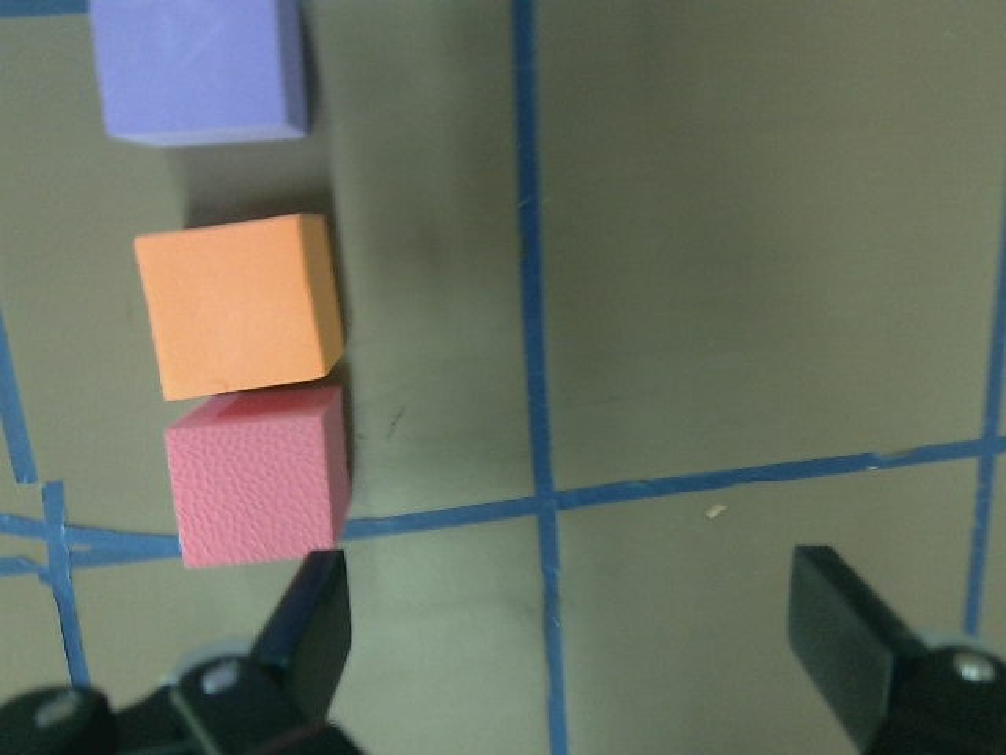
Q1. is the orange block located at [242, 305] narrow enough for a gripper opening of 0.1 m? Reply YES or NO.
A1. YES

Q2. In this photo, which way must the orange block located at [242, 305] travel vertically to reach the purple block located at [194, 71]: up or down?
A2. up

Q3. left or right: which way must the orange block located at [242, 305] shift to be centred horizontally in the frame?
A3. right

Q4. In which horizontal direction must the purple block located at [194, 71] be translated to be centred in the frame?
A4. right

